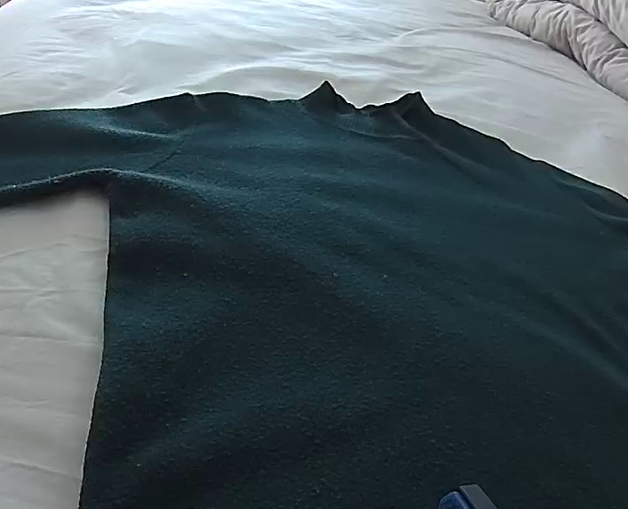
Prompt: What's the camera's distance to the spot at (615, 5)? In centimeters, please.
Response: Approximately 109.7 cm.

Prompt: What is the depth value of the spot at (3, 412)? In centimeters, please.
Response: It's about 25.8 cm away.

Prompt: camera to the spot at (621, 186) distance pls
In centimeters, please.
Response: The camera is 71.1 cm from the spot at (621, 186).

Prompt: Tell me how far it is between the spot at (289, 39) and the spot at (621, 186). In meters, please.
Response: Best guess: 0.561 m.

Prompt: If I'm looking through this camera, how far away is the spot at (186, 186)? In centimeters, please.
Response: It's roughly 43.7 cm from the lens.

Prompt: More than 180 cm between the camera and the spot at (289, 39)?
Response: Nope.

